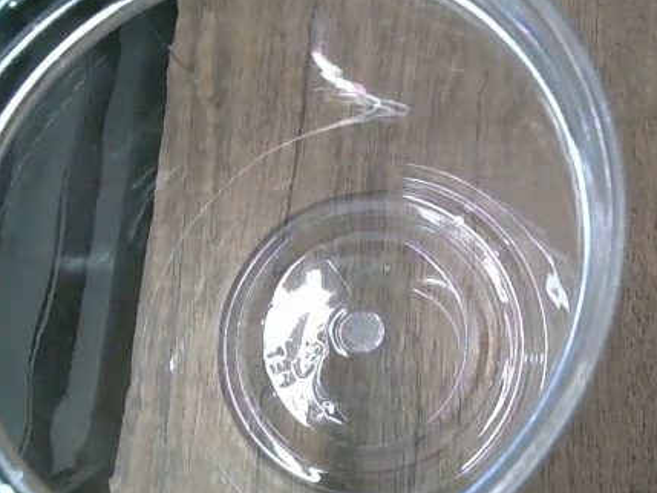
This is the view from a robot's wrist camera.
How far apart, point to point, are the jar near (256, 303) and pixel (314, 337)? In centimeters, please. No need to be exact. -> 2cm.
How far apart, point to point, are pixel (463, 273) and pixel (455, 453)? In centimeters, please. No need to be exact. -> 5cm.
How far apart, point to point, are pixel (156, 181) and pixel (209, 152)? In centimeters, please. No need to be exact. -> 2cm.
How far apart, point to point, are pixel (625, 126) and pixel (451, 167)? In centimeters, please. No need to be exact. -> 5cm.
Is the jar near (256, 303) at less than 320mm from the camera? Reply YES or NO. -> YES.
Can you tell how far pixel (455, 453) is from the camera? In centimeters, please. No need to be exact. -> 14cm.
